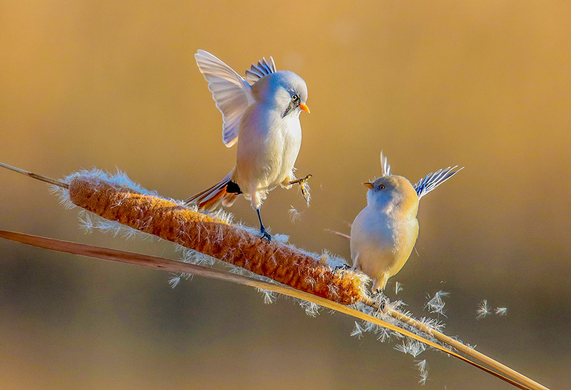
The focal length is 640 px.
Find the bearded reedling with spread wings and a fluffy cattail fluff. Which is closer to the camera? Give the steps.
Bearded reedling with spread wings: at (255, 130), depth ≈ 34.7 cm
Fluffy cattail fluff: at (213, 237), depth ≈ 30.4 cm
Comparison: 30.4 < 34.7
Closer: fluffy cattail fluff
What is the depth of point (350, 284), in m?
0.302
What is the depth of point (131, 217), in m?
0.296
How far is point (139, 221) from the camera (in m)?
0.298
